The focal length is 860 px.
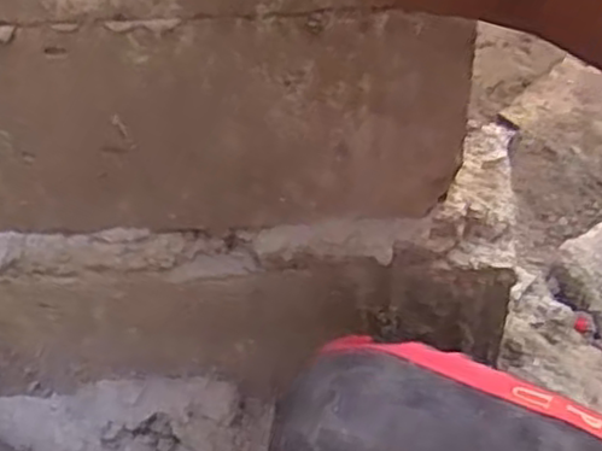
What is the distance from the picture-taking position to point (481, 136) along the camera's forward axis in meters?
0.676

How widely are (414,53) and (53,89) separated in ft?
0.688

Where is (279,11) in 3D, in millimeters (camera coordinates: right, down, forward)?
(-11, -112, 449)

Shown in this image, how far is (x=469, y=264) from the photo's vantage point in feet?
2.062

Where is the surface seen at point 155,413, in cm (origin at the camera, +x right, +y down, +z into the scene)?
(-13.0, 16.7, 77.4)

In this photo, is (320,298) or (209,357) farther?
(209,357)

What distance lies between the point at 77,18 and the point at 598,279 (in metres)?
0.678

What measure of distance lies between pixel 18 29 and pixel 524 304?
66.6 centimetres

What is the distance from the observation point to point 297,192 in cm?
57.4

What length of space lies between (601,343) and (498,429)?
493mm

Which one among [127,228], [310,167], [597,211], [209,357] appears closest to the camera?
[310,167]

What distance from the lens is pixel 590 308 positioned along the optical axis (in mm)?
945

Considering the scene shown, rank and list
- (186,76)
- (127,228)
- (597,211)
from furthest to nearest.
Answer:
1. (597,211)
2. (127,228)
3. (186,76)

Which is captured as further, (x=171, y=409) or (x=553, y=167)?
(x=553, y=167)

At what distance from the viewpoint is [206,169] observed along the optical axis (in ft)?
1.831

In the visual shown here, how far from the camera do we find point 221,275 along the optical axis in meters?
0.649

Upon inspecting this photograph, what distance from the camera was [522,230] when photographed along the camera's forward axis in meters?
1.035

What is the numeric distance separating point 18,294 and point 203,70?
0.946 feet

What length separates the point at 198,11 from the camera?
45.1 centimetres

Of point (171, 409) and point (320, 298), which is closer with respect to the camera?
point (320, 298)

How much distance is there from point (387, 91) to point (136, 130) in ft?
0.512

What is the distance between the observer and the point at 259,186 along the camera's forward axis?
572 millimetres

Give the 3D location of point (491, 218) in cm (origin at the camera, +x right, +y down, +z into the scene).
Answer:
(14.0, -0.5, 62.9)
